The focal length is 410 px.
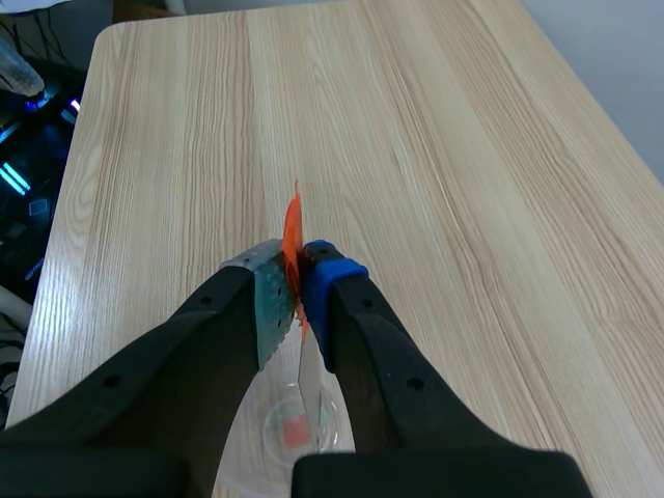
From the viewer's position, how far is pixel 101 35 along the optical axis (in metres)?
0.534

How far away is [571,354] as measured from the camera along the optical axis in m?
0.315

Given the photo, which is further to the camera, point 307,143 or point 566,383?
point 307,143

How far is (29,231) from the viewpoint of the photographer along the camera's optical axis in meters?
0.961

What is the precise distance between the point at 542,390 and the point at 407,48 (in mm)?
435

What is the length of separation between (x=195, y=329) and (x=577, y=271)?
1.192ft

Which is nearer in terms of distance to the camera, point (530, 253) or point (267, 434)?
point (267, 434)

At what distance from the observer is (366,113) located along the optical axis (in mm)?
461

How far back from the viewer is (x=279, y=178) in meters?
0.411

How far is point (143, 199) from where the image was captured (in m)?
0.397

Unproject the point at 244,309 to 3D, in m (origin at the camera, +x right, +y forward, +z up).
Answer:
(-0.022, 0.097, -0.015)

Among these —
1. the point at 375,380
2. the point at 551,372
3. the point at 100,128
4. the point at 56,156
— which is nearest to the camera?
the point at 375,380

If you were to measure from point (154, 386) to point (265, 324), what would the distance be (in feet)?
0.160

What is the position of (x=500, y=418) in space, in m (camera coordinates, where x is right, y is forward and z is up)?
(0.117, 0.291, -0.124)

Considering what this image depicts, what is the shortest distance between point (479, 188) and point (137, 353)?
0.384 m

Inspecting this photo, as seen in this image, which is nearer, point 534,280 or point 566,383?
point 566,383

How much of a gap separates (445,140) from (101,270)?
0.362m

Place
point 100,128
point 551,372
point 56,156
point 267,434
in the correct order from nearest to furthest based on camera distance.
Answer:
point 267,434, point 551,372, point 100,128, point 56,156

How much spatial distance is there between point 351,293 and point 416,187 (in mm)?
325

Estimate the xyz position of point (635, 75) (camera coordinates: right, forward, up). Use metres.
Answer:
(0.449, 0.605, 0.259)

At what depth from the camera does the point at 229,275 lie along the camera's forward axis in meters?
0.101

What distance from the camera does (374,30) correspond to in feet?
1.794

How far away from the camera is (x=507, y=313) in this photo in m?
0.334
